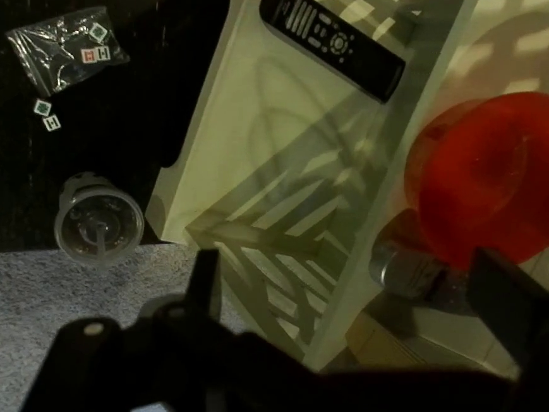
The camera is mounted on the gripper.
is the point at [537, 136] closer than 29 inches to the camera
yes
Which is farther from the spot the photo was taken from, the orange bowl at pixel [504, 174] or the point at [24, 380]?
the point at [24, 380]
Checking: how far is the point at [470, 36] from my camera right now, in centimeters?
31.3 centimeters
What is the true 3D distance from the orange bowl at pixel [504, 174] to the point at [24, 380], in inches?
48.7 inches
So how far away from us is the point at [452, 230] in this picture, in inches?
12.8 inches
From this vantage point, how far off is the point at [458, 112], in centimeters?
29.6 centimeters
